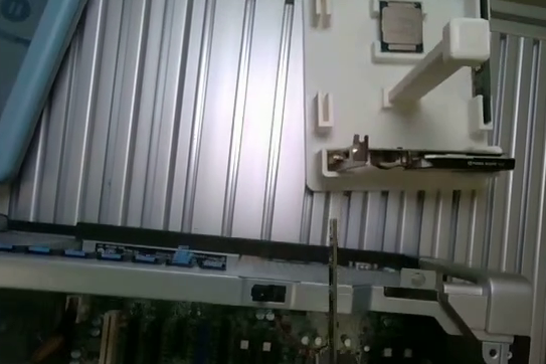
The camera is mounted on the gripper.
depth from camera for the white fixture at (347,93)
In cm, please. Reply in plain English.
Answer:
Measured from the camera, the white fixture at (347,93) is 40.2cm away.
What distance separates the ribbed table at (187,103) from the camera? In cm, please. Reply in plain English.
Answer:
The ribbed table at (187,103) is at a depth of 39.1cm.
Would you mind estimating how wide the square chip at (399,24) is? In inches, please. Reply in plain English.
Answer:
To fit around the square chip at (399,24), the fingers should spread 1.8in.
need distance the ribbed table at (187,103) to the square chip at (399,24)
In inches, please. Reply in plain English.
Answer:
The segment joining the ribbed table at (187,103) and the square chip at (399,24) has a length of 9.0in.
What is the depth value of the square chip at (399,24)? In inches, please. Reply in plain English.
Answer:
Seen from the camera, the square chip at (399,24) lies at a depth of 15.7in.
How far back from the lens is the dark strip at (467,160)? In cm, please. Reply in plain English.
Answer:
The distance from the camera to the dark strip at (467,160) is 34.3cm.
